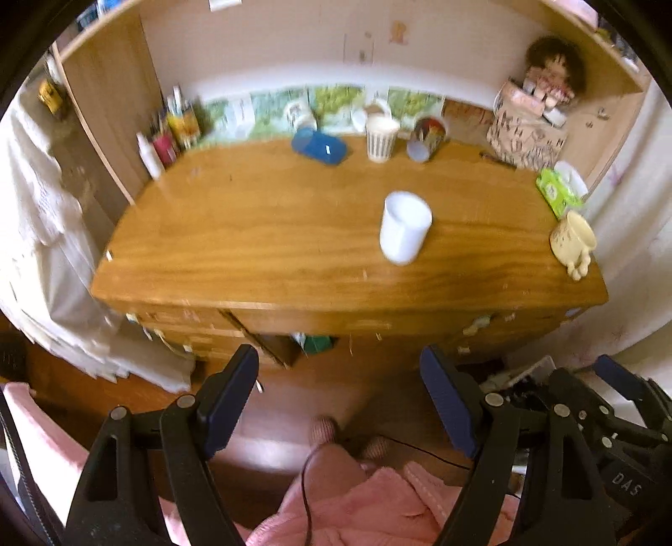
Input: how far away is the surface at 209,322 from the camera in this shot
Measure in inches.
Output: About 16.9 in.
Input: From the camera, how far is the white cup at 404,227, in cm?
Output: About 30.0 cm.
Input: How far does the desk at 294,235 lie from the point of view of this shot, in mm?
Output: About 398 mm.
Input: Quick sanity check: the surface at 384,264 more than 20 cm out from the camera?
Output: Yes.
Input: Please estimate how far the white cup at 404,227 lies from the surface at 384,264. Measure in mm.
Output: About 83 mm.
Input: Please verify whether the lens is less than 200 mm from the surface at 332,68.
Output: No.
